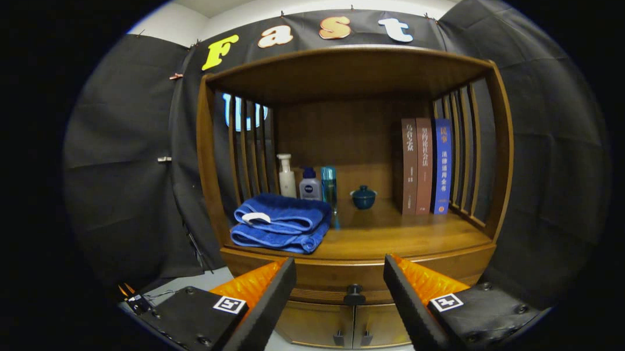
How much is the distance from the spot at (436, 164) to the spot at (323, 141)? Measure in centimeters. about 35.2 cm
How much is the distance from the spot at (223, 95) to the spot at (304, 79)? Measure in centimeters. about 86.9 cm
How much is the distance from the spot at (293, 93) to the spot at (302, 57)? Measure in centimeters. about 22.6 cm
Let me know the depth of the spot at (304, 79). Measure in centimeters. about 36.6 cm
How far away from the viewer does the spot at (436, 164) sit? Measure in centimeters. about 38.2 cm
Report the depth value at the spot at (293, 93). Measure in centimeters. about 47.6 cm
